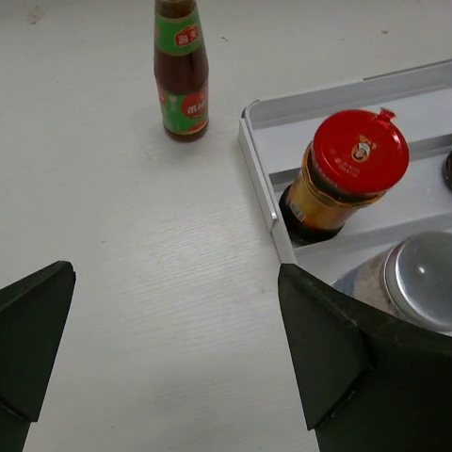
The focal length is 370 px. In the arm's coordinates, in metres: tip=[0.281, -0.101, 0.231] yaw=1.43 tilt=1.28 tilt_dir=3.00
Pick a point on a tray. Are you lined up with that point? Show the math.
Tray: pixel (442, 101)
Going straight down, the gripper lands at: (186, 337)
Error right in the picture ≈ 0.298 m
Error up in the picture ≈ 0.261 m
Picture right, in the arm's axes = (cos(yaw), sin(yaw)) = (cos(1.43), sin(1.43)) = (0.140, 0.990)
Picture up, in the arm's axes = (-sin(yaw), cos(yaw)) = (-0.990, 0.140)
Move = error right × picture right + error up × picture up = 0.298 × (0.140, 0.990) + 0.261 × (-0.990, 0.140) = (-0.217, 0.332) m
New position = tip + move = (0.281, -0.101) + (-0.217, 0.332) = (0.064, 0.231) m
Length of the move = √((-0.217)² + 0.332²) = 0.397 m
Lined up (within 0.02 m)? 0.397 ≥ 0.02, so no
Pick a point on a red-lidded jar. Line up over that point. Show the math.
Red-lidded jar: pixel (356, 157)
Going straight down, the gripper lands at: (186, 337)
Error right in the picture ≈ 0.119 m
Error up in the picture ≈ 0.101 m
Picture right, in the arm's axes = (cos(yaw), sin(yaw)) = (cos(1.43), sin(1.43)) = (0.140, 0.990)
Picture up, in the arm's axes = (-sin(yaw), cos(yaw)) = (-0.990, 0.140)
Move = error right × picture right + error up × picture up = 0.119 × (0.140, 0.990) + 0.101 × (-0.990, 0.140) = (-0.083, 0.132) m
New position = tip + move = (0.281, -0.101) + (-0.083, 0.132) = (0.198, 0.031) m
Length of the move = √((-0.083)² + 0.132²) = 0.156 m
Lined up to begin with (within 0.02 m)? 0.156 ≥ 0.02, so no
